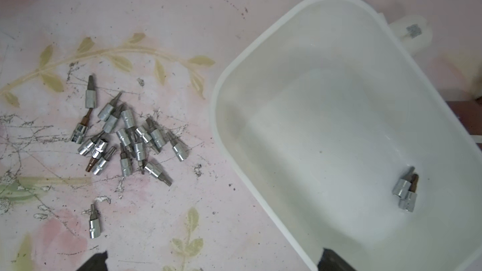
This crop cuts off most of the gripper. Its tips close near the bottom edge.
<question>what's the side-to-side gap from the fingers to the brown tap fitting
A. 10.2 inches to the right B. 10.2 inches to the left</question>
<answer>A</answer>
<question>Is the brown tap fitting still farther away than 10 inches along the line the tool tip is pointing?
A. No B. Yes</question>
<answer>A</answer>
